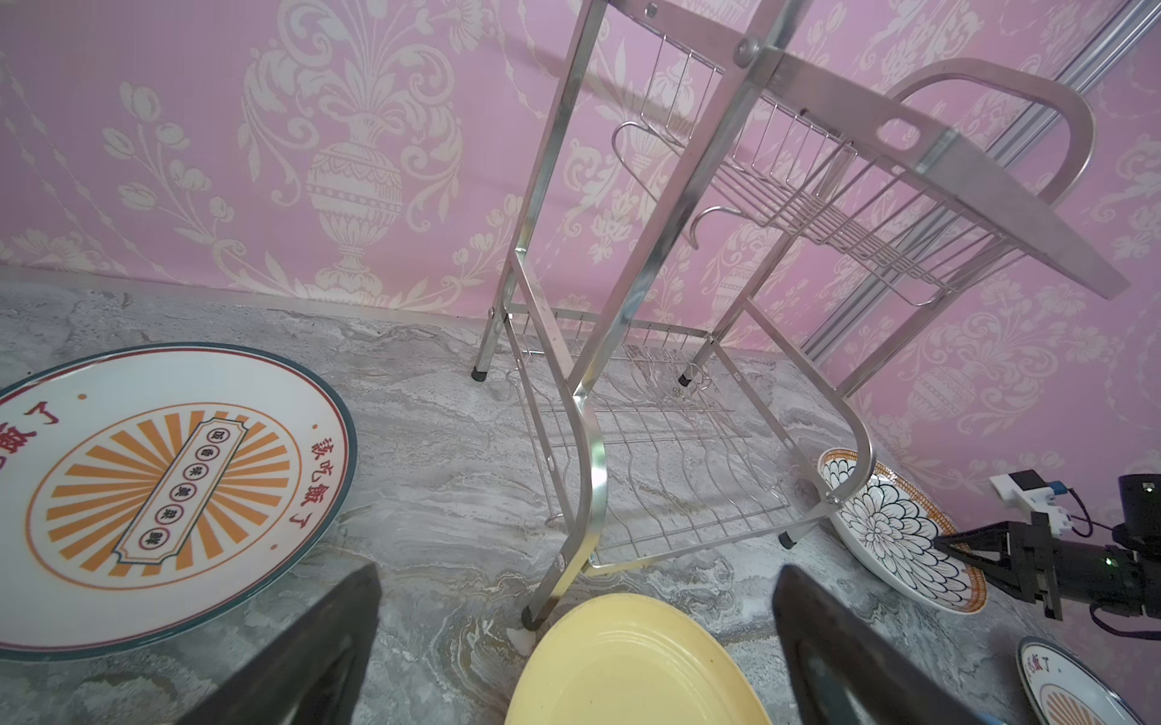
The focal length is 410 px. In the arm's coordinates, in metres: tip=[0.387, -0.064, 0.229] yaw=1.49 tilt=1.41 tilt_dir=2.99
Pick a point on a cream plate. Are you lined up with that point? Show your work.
Cream plate: at (179, 454)
Spot straight below the gripper: below the picture
Error right in the picture ≈ -0.197 m
Error up in the picture ≈ 0.134 m
Picture right, in the arm's axes = (cos(yaw), sin(yaw)) = (cos(1.49), sin(1.49)) = (0.081, 0.997)
Picture up, in the arm's axes = (-sin(yaw), cos(yaw)) = (-0.997, 0.081)
Move = error right × picture right + error up × picture up = -0.197 × (0.081, 0.997) + 0.134 × (-0.997, 0.081) = (-0.150, -0.186) m
New position = tip + move = (0.387, -0.064) + (-0.150, -0.186) = (0.237, -0.250) m
Distance to move = √((-0.150)² + (-0.186)²) = 0.239 m
Lined up (within 0.02 m)? 0.239 ≥ 0.02, so no
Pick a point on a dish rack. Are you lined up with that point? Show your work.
Dish rack: at (635, 472)
Spot straight below the gripper: below the picture
Error right in the picture ≈ 0.162 m
Error up in the picture ≈ 0.235 m
Picture right, in the arm's axes = (cos(yaw), sin(yaw)) = (cos(1.49), sin(1.49)) = (0.081, 0.997)
Picture up, in the arm's axes = (-sin(yaw), cos(yaw)) = (-0.997, 0.081)
Move = error right × picture right + error up × picture up = 0.162 × (0.081, 0.997) + 0.235 × (-0.997, 0.081) = (-0.221, 0.181) m
New position = tip + move = (0.387, -0.064) + (-0.221, 0.181) = (0.166, 0.117) m
Distance to move = √((-0.221)² + 0.181²) = 0.286 m
Lined up (within 0.02 m)? 0.286 ≥ 0.02, so no
